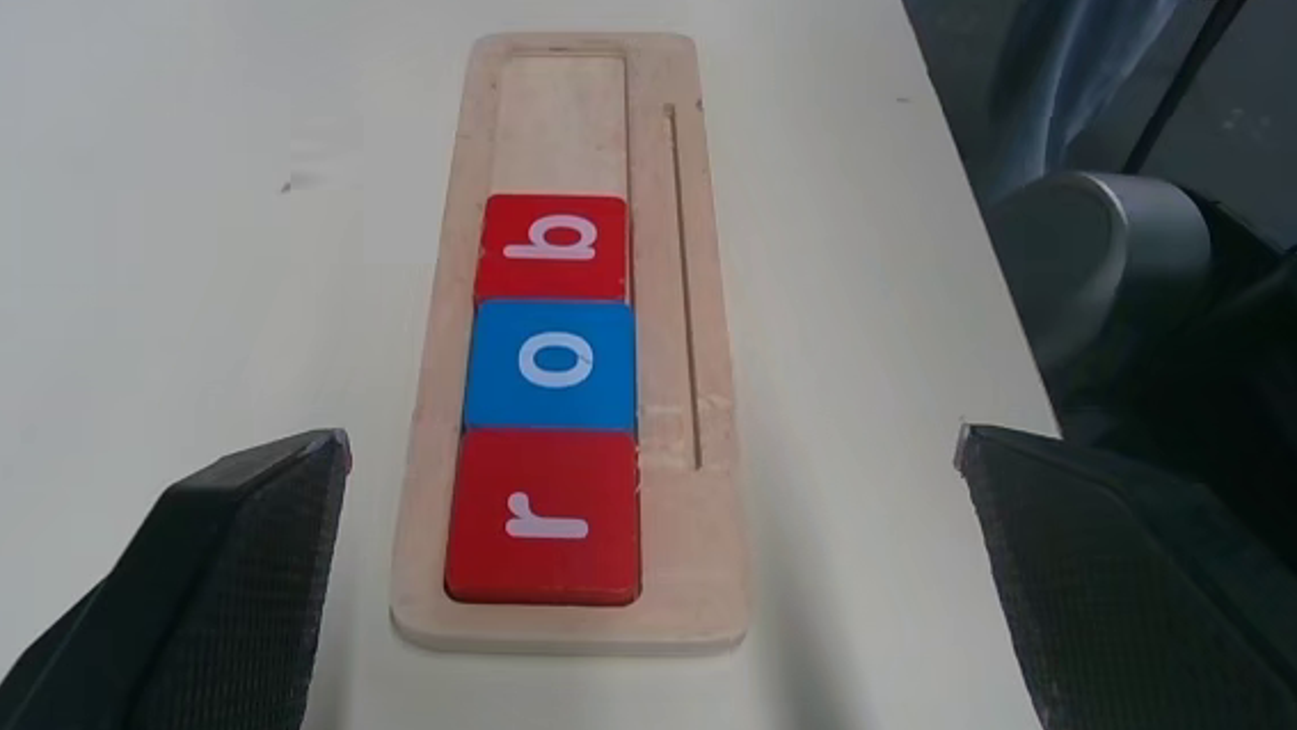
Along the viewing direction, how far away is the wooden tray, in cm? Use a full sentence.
From where the picture was taken, the wooden tray is about 21.6 centimeters away.

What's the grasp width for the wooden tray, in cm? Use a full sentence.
From the image, the width of the wooden tray is estimated at 5.7 centimeters.

